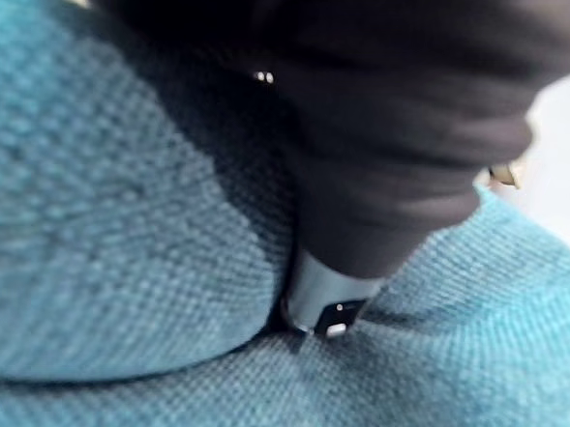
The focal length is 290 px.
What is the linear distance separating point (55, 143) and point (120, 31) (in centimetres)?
1.9

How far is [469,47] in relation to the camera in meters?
0.04

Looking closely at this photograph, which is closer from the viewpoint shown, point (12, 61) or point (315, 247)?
point (12, 61)

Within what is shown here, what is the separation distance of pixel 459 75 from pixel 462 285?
55 mm

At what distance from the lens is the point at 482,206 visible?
68mm

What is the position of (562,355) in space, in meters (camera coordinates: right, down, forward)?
(0.070, 0.036, 0.071)

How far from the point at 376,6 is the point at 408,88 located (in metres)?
0.01

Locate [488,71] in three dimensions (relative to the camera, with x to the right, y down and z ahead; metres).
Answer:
(0.027, -0.019, 0.039)

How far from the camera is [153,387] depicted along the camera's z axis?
0.06 metres

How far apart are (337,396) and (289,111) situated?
6.6cm

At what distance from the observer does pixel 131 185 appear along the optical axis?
44 millimetres

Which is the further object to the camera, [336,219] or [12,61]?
[336,219]

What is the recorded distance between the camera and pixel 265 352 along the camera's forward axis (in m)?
0.07

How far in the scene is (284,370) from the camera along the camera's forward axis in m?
0.07

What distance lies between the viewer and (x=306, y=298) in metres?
0.07

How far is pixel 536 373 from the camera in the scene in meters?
0.07

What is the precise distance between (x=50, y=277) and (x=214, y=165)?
1.08 inches

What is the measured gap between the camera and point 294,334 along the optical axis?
76 millimetres

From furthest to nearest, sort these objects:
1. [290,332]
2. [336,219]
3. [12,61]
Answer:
[290,332] → [336,219] → [12,61]

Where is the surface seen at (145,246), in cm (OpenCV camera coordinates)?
(-1.9, 0.5, 4.0)

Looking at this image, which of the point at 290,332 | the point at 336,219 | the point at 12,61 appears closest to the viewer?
the point at 12,61

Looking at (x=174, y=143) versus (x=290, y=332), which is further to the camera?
(x=290, y=332)
